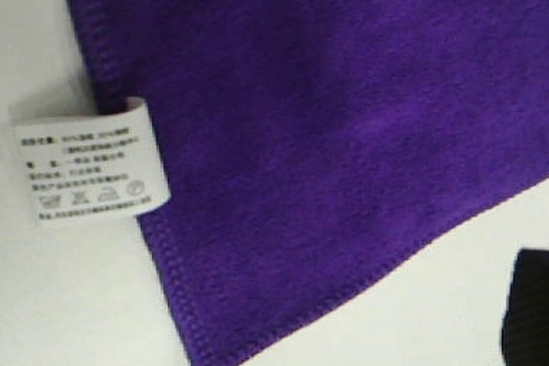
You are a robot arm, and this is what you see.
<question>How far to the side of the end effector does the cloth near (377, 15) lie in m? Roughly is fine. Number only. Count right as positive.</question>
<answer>0.04</answer>
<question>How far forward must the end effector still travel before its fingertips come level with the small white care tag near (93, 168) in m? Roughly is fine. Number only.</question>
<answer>0.04</answer>
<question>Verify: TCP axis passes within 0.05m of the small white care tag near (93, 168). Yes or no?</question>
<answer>Yes.</answer>
